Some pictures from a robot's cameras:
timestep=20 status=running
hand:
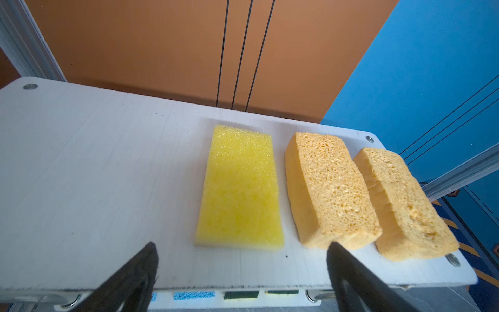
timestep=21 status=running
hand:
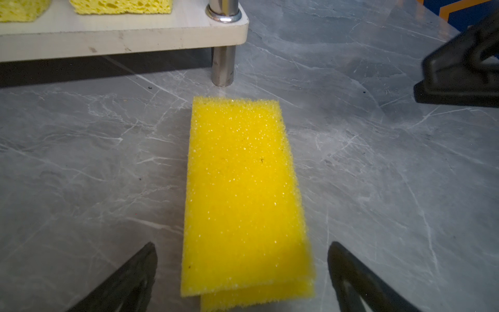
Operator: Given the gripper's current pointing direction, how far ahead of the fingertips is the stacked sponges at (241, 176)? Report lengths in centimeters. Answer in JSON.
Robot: {"value_cm": 2.9}
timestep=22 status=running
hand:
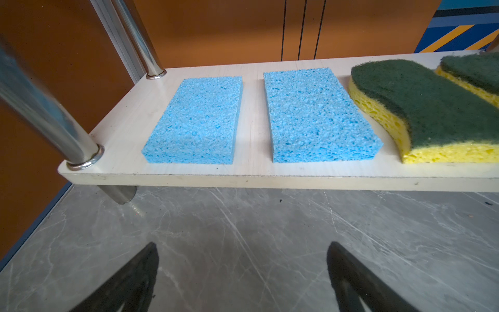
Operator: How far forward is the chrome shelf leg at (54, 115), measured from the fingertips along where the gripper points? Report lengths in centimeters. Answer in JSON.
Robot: {"value_cm": 6.9}
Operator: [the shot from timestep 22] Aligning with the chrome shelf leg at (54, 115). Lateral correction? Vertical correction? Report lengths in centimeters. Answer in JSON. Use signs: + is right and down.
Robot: {"right_cm": -14.0, "down_cm": -5.2}
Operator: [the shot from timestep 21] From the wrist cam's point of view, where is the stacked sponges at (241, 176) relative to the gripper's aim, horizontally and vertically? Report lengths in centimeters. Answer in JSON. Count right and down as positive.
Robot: {"right_cm": -0.1, "down_cm": -2.8}
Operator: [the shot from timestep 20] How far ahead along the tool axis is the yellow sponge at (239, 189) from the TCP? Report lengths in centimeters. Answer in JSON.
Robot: {"value_cm": 6.1}
